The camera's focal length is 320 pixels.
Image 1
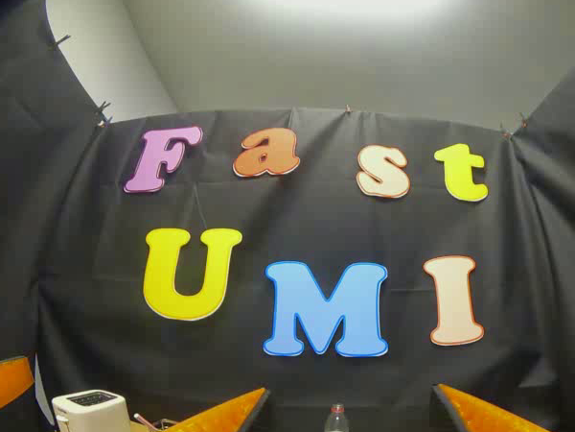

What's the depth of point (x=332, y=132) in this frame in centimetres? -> 115.6
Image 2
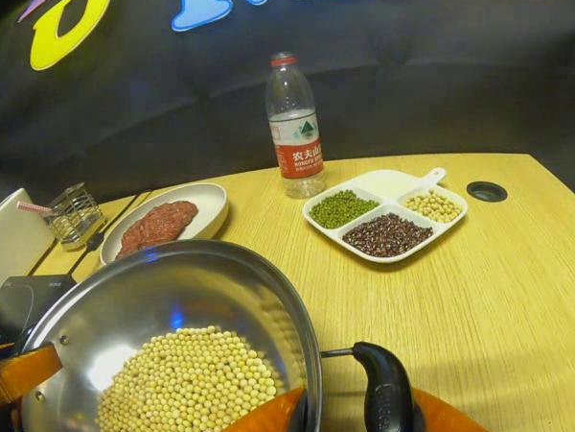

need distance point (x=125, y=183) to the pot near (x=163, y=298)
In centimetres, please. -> 49.6
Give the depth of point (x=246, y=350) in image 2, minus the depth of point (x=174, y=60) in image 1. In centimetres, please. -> -195.4
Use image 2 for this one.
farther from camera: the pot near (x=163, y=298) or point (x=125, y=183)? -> point (x=125, y=183)
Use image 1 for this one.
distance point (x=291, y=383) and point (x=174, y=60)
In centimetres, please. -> 265.9
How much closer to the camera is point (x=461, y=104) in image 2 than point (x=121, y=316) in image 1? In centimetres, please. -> 45.3
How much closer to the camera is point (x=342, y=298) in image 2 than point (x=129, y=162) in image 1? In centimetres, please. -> 86.7
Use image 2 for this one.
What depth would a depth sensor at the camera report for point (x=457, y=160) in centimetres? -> 43.8
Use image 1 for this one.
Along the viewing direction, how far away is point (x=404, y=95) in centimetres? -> 230.9
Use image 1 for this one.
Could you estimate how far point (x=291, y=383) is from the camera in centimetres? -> 73.5
